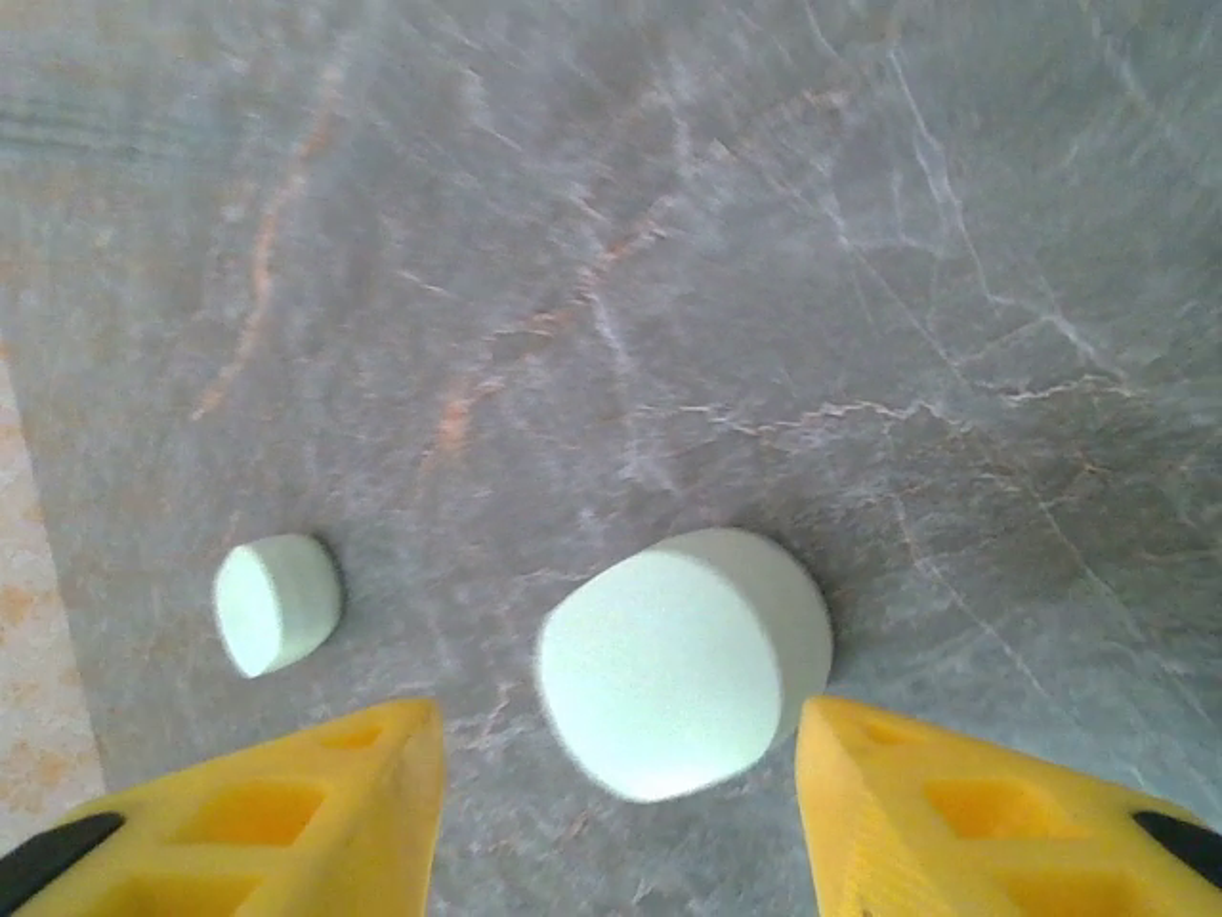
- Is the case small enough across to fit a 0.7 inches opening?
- No.
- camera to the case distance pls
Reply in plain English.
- 4.8 inches from the camera.
